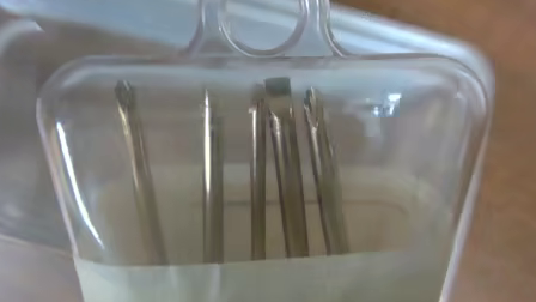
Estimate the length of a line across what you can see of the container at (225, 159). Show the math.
True size ≈ 30.5 cm
Edges: (48, 159), (477, 159)
Size in the image = 477 − 48 = 429 px
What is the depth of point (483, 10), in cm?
27.4
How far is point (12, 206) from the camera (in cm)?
27.4
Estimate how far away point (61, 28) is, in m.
0.272
